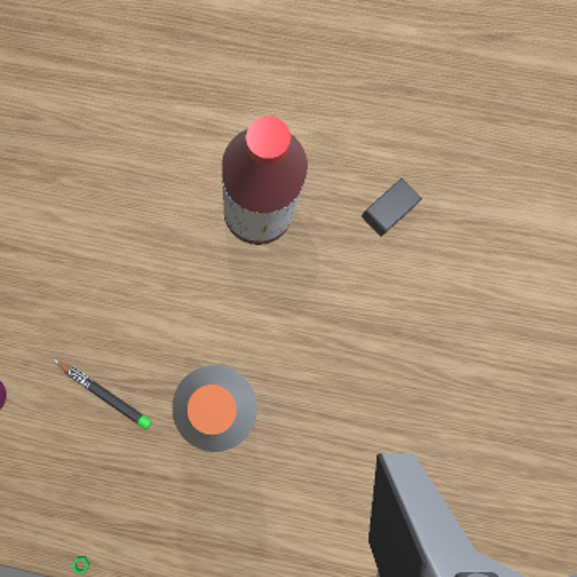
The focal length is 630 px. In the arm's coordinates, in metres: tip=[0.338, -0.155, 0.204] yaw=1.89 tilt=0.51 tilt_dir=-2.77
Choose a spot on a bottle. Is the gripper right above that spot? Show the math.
Bottle: at (213, 407)
Going straight down, the gripper lands at: (209, 432)
Error right in the image ≈ 0.003 m
Error up in the image ≈ 0.015 m
Image right, in the arm's axes = (cos(yaw), sin(yaw)) = (cos(1.89), sin(1.89)) = (-0.314, 0.949)
Image up, in the arm's axes = (-sin(yaw), cos(yaw)) = (-0.949, -0.314)
Move = error right × image right + error up × image up = 0.003 × (-0.314, 0.949) + 0.015 × (-0.949, -0.314) = (-0.015, -0.002) m
New position = tip + move = (0.338, -0.155) + (-0.015, -0.002) = (0.323, -0.157) m
Distance to move = √((-0.015)² + (-0.002)²) = 0.015 m
Lined up (within 0.02 m)? 0.015 < 0.02, so yes
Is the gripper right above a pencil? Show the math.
Pencil: at (106, 395)
Going straight down, the gripper lands at: (209, 432)
Error right in the image ≈ -0.099 m
Error up in the image ≈ 0.022 m
Image right, in the arm's axes = (cos(yaw), sin(yaw)) = (cos(1.89), sin(1.89)) = (-0.314, 0.949)
Image up, in the arm's axes = (-sin(yaw), cos(yaw)) = (-0.949, -0.314)
Move = error right × image right + error up × image up = -0.099 × (-0.314, 0.949) + 0.022 × (-0.949, -0.314) = (0.010, -0.101) m
New position = tip + move = (0.338, -0.155) + (0.010, -0.101) = (0.348, -0.256) m
Distance to move = √(0.010² + (-0.101)²) = 0.101 m
Lined up (within 0.02 m)? 0.101 ≥ 0.02, so no
